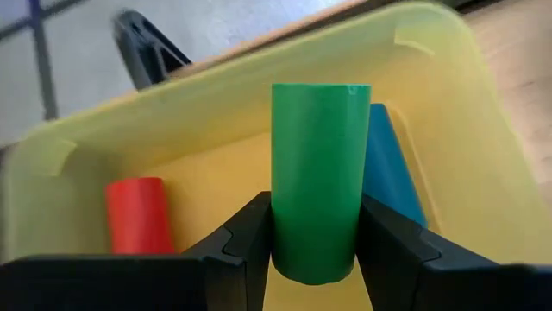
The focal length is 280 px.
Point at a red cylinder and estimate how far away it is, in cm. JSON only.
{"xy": [138, 215], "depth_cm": 14.9}
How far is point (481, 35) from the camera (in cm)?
15.6
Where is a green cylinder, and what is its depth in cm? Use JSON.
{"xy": [318, 176], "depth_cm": 7.7}
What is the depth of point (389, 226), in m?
0.074
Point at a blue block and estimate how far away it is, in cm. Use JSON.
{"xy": [390, 168], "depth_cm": 12.6}
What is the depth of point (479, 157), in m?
0.146
